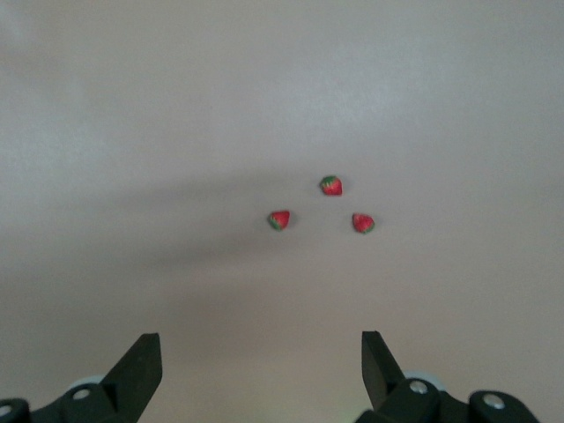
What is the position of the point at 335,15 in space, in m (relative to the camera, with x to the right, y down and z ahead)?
(0.077, -0.299, 0.513)

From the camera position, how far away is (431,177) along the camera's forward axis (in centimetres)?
56.4

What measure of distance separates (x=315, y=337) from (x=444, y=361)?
0.250 meters

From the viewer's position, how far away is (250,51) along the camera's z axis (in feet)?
1.736

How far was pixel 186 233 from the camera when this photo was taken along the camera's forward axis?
0.604 metres

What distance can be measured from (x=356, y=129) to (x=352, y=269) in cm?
24.2

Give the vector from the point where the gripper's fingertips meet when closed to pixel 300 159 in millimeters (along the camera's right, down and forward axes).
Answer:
(38, -147, 402)

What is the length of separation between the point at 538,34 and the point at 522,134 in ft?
0.475

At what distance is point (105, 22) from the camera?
1.728ft

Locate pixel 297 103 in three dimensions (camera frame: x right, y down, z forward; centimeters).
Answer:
(2.1, -17.5, 54.5)

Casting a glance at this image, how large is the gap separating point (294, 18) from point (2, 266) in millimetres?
681

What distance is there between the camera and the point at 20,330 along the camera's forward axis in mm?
654

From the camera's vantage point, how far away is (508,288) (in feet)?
1.982

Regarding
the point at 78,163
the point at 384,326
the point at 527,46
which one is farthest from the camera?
the point at 384,326

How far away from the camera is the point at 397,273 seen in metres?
0.607

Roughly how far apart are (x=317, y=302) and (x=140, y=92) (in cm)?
47.1

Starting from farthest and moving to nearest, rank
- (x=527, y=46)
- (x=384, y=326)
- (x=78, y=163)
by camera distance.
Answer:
(x=384, y=326) > (x=78, y=163) > (x=527, y=46)

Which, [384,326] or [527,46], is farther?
[384,326]

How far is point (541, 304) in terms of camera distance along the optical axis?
608mm

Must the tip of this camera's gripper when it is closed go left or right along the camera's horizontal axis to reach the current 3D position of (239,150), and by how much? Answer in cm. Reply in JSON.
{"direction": "left", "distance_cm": 6.4}

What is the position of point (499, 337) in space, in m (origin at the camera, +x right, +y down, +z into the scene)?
(0.398, 0.230, 0.625)

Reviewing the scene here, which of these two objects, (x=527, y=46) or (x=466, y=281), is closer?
(x=527, y=46)

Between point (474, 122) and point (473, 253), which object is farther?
point (473, 253)

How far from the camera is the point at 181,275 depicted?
0.622 meters

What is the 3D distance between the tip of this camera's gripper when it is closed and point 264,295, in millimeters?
471

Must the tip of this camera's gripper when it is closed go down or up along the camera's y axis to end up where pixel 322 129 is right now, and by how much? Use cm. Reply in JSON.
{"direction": "up", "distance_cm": 19.4}

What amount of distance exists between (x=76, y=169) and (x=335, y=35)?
48.3 centimetres
